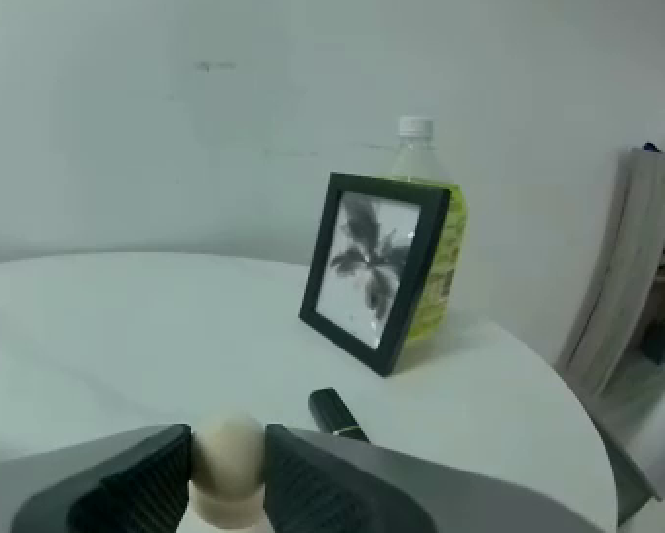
Seen from the camera, which is farther off, the beige makeup sponge located at (227, 471) or the surface at (199, 383)?
the surface at (199, 383)
Depth estimate for the surface at (90, 180), please. A rough figure will do. Write numbers in words.
four hundred seventeen millimetres
Using depth, how far is the surface at (199, 383) from the beige makeup sponge located at (227, 471)? A rough figure will do. Write numbers in words.
one hundred forty millimetres
how far away is the surface at (478, 131) from the camera in this shot
A rough figure will do. Write numbers in words.
five hundred sixty-four millimetres
Length of the straight line joining the surface at (478, 131) and the surface at (90, 180)? A rough figure will do. Write numbers in words.
seven hundred forty-nine millimetres
How far is the surface at (408, 102) from me, looking through this camera? A rough figure will do. Write numbers in words.
five hundred fifteen millimetres
distance camera the surface at (73, 49)
A rough figure will do. Write numbers in words.
three hundred twenty-six millimetres
